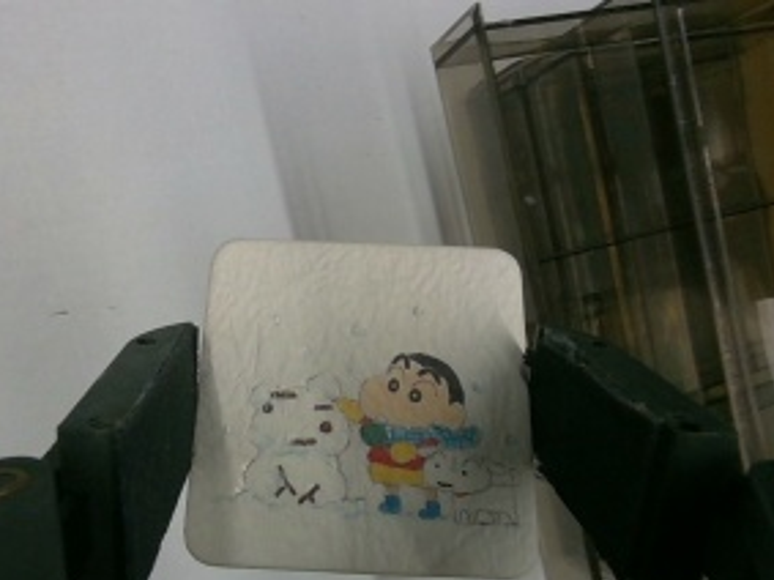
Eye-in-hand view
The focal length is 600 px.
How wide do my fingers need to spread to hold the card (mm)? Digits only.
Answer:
53
